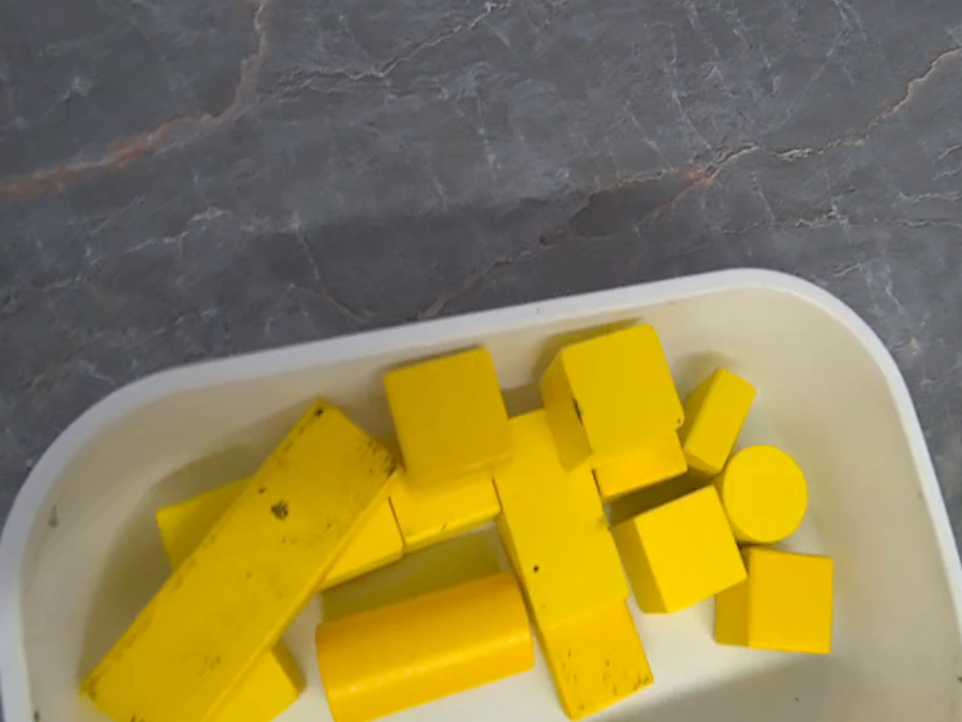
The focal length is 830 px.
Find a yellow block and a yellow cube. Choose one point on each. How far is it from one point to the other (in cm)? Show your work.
Yellow block: at (399, 656), depth ≈ 23.6 cm
Yellow cube: at (776, 610), depth ≈ 26.2 cm
Difference in the image plane ≈ 11.4 cm
Depth difference = 26.2 − 23.6 = 2.6 cm
Distance = √(difference in the image plane² + depth difference²) = √(11.4² + 2.6²) = 11.7 cm
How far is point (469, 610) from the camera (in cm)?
24.4
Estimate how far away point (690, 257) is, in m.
0.312
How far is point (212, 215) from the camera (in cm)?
27.5
